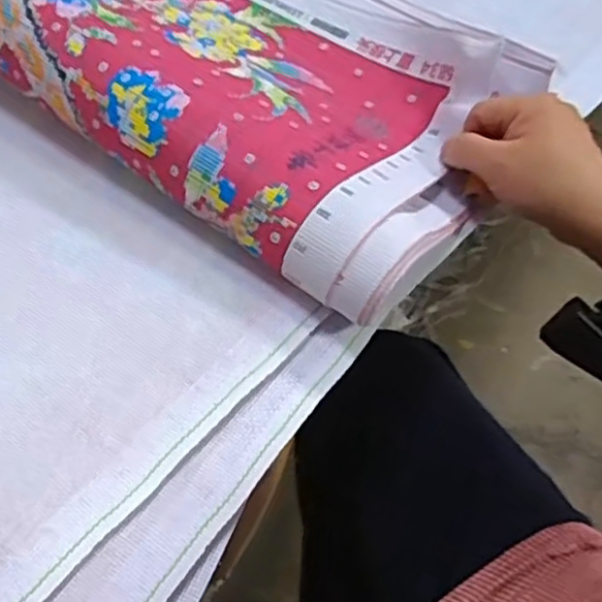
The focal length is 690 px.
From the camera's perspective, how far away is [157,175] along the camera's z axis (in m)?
0.454

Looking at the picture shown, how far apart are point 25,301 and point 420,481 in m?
0.349

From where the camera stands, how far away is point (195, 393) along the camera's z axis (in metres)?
0.397

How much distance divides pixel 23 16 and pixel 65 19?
0.029m

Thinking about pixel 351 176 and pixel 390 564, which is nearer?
pixel 351 176

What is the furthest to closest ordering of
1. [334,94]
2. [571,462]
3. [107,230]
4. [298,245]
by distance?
[571,462], [334,94], [107,230], [298,245]

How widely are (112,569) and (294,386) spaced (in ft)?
0.500

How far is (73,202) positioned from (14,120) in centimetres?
9.8

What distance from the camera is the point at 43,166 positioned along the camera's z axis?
19.52 inches

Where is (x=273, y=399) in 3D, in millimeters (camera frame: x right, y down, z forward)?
(-17, 59, 407)

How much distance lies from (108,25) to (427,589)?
50.9cm

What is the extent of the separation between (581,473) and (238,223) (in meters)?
0.968

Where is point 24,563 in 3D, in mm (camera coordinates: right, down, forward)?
(-141, 134, 322)

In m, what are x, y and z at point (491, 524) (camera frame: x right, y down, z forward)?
(0.149, 0.179, 0.558)

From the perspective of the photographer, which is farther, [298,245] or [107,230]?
[107,230]

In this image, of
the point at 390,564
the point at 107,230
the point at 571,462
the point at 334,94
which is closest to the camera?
the point at 107,230

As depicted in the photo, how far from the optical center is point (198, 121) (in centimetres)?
44.2

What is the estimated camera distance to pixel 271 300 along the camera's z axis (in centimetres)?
44.4

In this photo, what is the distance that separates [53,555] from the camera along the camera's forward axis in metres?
0.326

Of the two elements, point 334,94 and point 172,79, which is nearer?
point 172,79

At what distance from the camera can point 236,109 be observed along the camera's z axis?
456mm

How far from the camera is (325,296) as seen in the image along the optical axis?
42.1 centimetres

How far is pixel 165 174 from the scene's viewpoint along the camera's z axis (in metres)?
0.448
